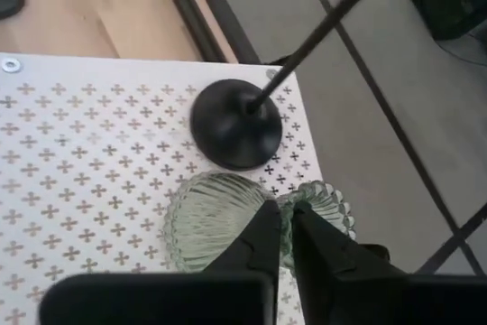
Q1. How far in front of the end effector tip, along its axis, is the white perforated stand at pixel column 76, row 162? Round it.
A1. 6 cm ahead.

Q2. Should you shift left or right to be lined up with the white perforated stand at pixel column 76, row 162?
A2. The answer is left.

